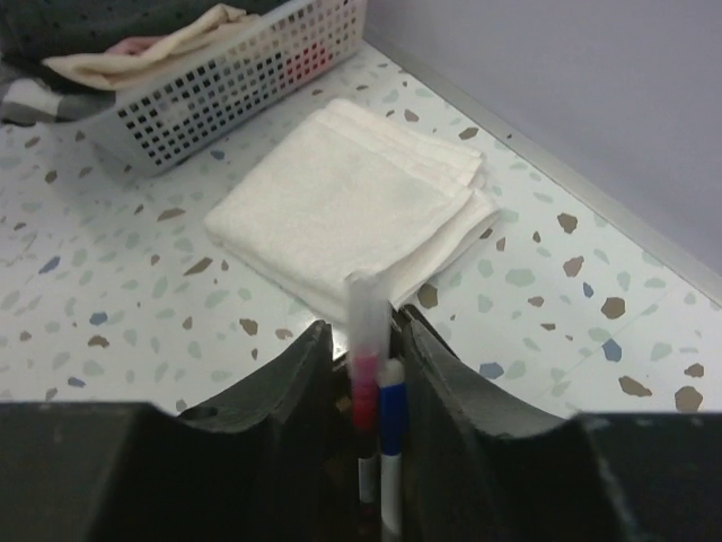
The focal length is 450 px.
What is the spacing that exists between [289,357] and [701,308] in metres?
0.31

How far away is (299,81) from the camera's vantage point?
467 millimetres

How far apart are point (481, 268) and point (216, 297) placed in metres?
0.21

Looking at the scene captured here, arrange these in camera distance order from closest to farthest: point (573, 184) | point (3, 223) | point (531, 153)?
1. point (573, 184)
2. point (531, 153)
3. point (3, 223)

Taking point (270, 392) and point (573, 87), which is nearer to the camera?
point (270, 392)

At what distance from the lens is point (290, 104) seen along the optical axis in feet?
1.54

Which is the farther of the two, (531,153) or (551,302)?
(531,153)

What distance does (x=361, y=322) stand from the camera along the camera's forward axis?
0.14m

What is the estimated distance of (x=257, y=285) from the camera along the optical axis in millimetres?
360

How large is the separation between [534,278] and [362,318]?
22.6 centimetres

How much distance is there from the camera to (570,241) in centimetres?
34.1

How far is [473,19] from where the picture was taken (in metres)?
0.40

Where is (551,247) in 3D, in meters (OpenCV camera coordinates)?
(0.139, -0.023, 0.341)

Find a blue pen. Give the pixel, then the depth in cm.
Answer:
[390, 390], 14.0 cm

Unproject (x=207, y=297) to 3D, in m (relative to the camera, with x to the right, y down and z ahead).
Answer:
(-0.133, 0.016, 0.361)

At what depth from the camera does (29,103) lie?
1.002ft

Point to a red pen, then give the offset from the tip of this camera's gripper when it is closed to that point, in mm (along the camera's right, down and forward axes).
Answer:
(363, 311), offset (-1, -7, -8)

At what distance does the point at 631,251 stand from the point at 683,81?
11.7 centimetres

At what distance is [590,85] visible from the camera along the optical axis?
33.3 centimetres
